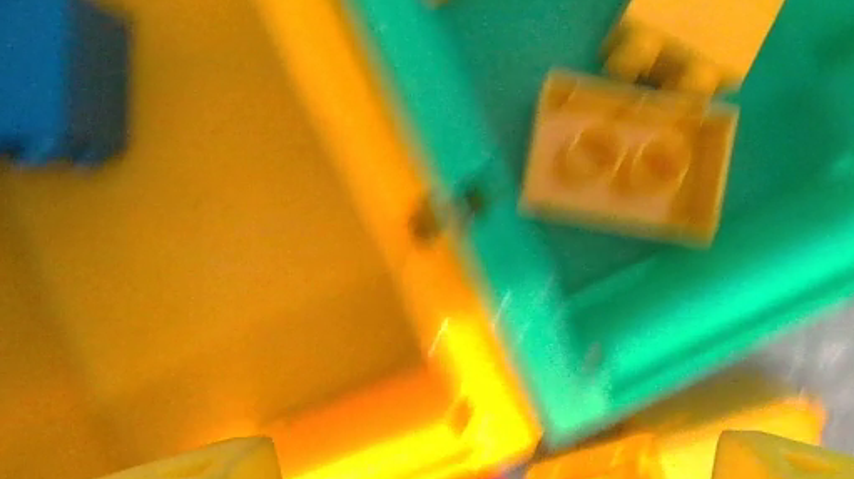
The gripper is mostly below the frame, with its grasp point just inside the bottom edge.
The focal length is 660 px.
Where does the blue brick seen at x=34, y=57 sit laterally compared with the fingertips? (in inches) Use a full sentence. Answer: To be in line with the blue brick seen at x=34, y=57, the fingertips should slide 4 inches left.
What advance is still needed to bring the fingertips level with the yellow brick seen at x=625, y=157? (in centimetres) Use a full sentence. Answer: Looking down the gripper's axis, the fingertips are behind the yellow brick seen at x=625, y=157 by 8 centimetres.
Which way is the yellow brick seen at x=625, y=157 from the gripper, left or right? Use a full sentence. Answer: With respect to the fingers, the yellow brick seen at x=625, y=157 is located on the right.
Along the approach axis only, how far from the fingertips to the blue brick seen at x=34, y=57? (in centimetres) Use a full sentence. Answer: The approach-axis offset between the TCP and the blue brick seen at x=34, y=57 is 8 centimetres.
